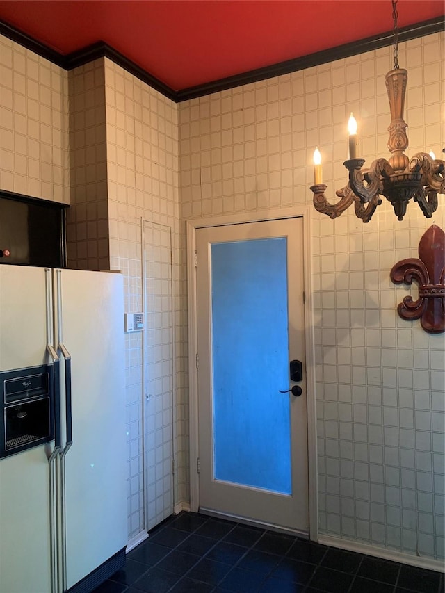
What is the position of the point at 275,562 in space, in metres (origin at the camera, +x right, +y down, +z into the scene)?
(0.31, 1.57, 2.52)

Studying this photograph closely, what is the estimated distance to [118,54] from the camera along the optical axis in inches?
105

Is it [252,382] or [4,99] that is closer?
[4,99]

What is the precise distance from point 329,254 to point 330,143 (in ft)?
2.31

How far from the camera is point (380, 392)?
101 inches

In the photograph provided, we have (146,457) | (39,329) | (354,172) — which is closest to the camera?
(354,172)

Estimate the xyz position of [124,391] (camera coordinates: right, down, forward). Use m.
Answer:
(-0.56, 0.55, 2.46)

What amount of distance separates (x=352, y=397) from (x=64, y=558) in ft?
5.84

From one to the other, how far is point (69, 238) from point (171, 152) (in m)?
1.02

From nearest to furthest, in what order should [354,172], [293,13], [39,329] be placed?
[354,172], [39,329], [293,13]

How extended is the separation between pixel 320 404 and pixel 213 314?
972 millimetres

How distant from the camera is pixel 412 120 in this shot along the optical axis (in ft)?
8.11

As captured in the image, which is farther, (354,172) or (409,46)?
(409,46)

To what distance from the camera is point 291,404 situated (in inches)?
111

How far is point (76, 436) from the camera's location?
2.12 m

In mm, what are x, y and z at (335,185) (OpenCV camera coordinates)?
(707, -696, 2668)

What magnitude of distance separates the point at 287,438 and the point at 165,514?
1.04 m

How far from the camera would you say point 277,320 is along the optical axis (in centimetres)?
288

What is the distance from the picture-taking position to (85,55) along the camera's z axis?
2645mm

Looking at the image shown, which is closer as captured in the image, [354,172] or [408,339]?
[354,172]

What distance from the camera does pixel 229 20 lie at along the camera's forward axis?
2385mm

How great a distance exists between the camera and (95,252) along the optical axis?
105 inches

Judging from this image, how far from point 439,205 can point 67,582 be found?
9.01 feet
